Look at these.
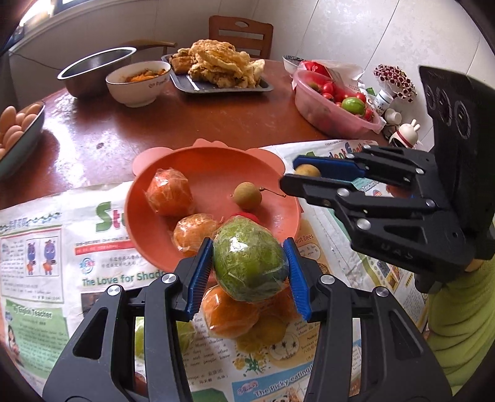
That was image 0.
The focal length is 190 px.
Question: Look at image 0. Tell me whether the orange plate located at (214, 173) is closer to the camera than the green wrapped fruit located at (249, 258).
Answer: no

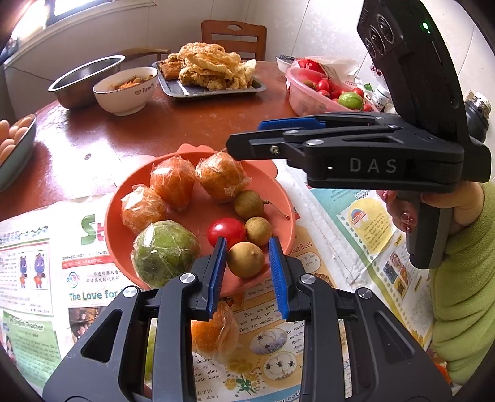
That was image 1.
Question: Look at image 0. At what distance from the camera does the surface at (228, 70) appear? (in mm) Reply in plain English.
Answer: Seen from the camera, the surface at (228, 70) lies at a depth of 317 mm.

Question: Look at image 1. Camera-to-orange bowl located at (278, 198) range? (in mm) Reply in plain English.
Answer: The camera is separated from the orange bowl located at (278, 198) by 172 mm.

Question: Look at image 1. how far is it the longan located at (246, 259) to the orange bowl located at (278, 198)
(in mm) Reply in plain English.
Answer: The Euclidean distance from the longan located at (246, 259) to the orange bowl located at (278, 198) measures 78 mm.

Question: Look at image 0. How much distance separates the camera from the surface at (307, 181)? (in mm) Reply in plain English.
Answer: The depth at the surface at (307, 181) is 126 mm.

